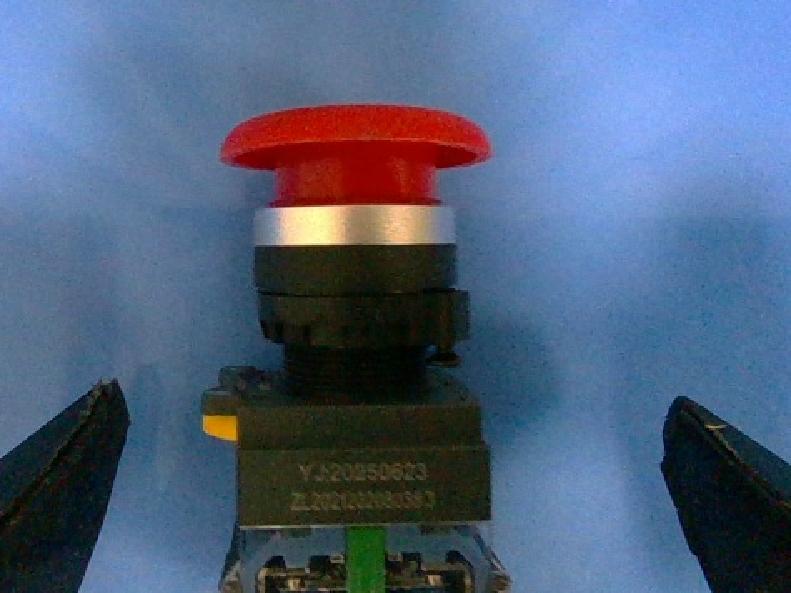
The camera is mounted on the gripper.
In the wrist view, how should the gripper be shifted to sit in line with the button at [355, 340]? Report lengths in inches. Reply in plain English.
Answer:
Approximately 0.2 in left and 0.6 in up.
